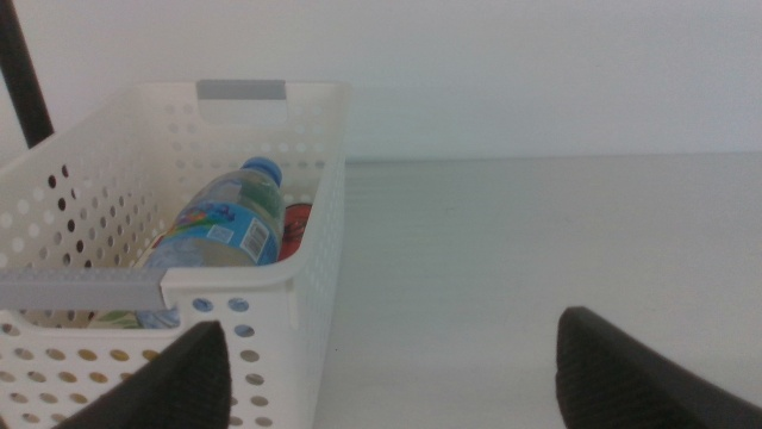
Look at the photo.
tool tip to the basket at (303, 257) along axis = 11.0 centimetres
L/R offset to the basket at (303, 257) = left by 3.7 centimetres
